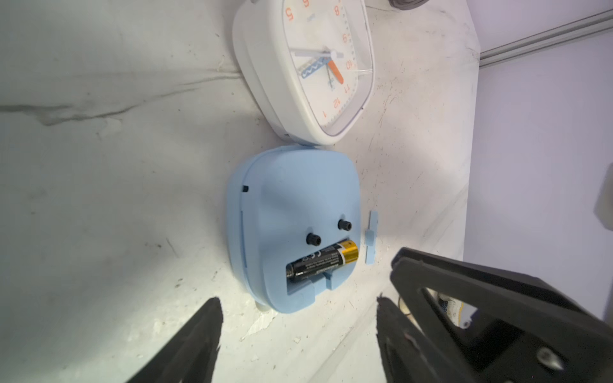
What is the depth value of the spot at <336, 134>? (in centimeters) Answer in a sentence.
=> In camera coordinates, the spot at <336, 134> has a depth of 14.3 centimeters.
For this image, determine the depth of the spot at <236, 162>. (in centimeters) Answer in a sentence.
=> The range from the camera to the spot at <236, 162> is 13.6 centimeters.
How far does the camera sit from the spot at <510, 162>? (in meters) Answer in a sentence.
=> The spot at <510, 162> lies at roughly 0.569 meters from the camera.
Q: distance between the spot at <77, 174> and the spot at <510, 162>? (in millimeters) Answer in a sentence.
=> The distance of the spot at <77, 174> from the spot at <510, 162> is about 807 millimeters.
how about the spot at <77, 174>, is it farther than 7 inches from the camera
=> no
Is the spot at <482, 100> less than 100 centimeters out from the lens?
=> yes
